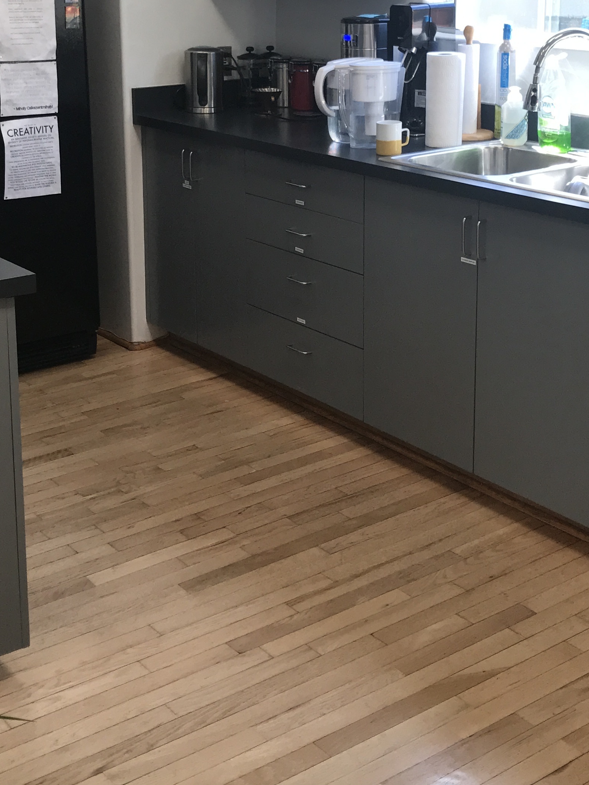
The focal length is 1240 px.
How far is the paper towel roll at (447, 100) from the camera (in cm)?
377.2
